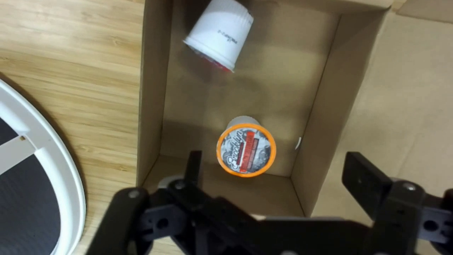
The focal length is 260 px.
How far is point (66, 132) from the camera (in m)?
0.267
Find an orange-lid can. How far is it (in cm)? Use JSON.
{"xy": [246, 143], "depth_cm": 21.6}
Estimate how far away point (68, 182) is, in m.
0.268
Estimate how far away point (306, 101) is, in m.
0.250
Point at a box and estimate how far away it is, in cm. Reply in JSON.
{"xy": [313, 46], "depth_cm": 23.2}
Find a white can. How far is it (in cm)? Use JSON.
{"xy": [217, 35], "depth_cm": 18.5}
